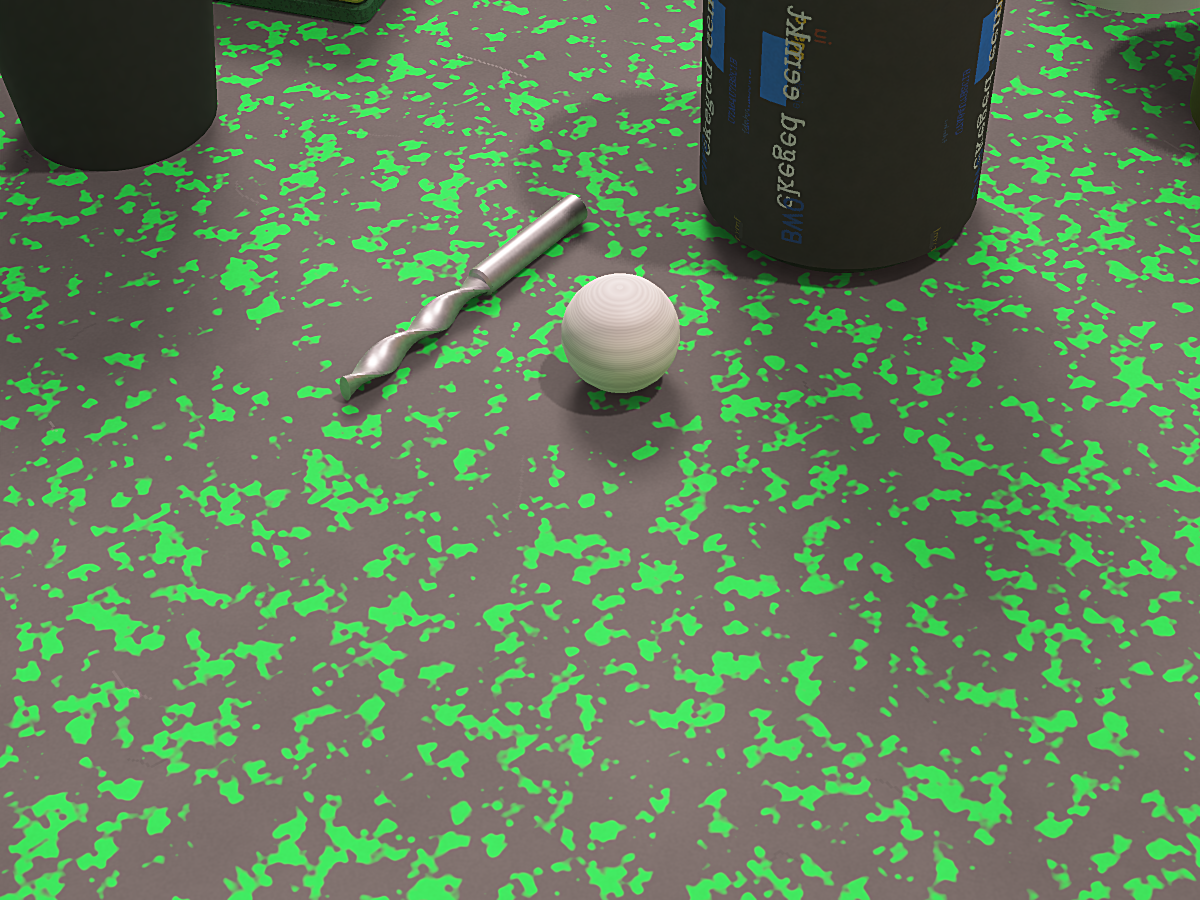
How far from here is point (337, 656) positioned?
1.245 feet

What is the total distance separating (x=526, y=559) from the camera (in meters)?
0.396

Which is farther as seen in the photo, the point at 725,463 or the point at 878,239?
the point at 878,239

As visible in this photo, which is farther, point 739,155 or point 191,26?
point 191,26

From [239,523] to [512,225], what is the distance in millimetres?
110

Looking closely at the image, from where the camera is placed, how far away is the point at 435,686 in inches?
14.71

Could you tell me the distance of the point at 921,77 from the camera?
0.416 m

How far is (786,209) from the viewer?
1.451 ft

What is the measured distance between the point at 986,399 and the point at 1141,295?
5.2 cm

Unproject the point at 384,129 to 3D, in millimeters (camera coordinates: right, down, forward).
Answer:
(-55, -81, 502)

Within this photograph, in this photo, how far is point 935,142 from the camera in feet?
1.414

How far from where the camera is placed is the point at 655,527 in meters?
0.402

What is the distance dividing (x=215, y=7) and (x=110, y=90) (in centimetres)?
8.1

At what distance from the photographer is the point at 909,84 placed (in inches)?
16.40

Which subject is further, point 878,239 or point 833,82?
point 878,239

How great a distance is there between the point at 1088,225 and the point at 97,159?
241mm

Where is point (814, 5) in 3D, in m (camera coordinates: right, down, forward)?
(0.044, -0.091, 0.404)
